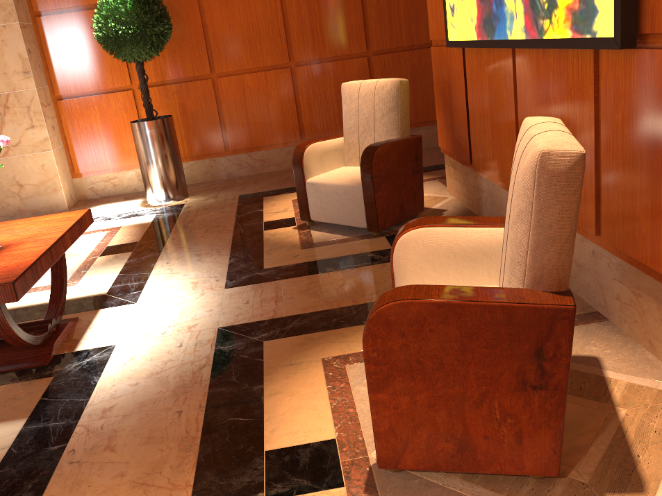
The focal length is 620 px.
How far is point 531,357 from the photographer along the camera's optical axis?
5.40 ft

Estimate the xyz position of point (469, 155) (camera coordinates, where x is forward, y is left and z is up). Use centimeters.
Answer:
(403, -91, 61)

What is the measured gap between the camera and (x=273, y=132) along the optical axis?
6.37 metres

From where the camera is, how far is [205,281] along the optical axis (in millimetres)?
3691

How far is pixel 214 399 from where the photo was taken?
96.4 inches

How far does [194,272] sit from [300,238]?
77 cm

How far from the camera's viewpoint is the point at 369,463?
6.49 ft

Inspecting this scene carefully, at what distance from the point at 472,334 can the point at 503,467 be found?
1.40 ft

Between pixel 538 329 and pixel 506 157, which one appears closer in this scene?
pixel 538 329

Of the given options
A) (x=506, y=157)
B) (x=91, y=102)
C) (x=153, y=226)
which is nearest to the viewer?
(x=506, y=157)

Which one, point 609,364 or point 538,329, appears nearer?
point 538,329

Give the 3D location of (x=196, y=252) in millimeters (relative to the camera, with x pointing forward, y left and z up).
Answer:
(4233, 922, -33)

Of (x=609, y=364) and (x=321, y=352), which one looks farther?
(x=321, y=352)

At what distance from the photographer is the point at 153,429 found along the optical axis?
7.56ft

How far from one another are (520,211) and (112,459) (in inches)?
63.0

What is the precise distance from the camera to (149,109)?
5.61 m

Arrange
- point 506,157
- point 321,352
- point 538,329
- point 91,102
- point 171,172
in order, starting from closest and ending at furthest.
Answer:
1. point 538,329
2. point 321,352
3. point 506,157
4. point 171,172
5. point 91,102

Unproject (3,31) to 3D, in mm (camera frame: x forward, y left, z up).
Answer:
(5501, 2991, 1976)

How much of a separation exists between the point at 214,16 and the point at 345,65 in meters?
1.38

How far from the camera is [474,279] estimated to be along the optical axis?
2256 millimetres

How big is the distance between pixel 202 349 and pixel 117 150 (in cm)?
404

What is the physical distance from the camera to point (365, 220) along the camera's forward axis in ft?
13.3

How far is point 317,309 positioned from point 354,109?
5.99 feet
